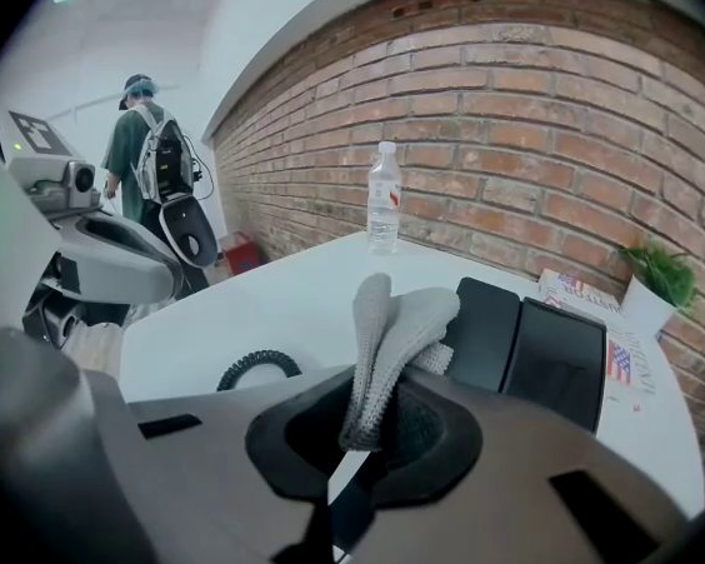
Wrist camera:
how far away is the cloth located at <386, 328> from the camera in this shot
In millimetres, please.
106 millimetres

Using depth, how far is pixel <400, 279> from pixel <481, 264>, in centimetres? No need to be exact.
21 centimetres

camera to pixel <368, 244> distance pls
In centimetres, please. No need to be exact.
46 centimetres

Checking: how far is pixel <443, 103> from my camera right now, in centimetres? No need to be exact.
27 centimetres

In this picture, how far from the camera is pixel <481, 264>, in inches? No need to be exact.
14 inches

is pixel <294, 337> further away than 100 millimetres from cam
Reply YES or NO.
YES

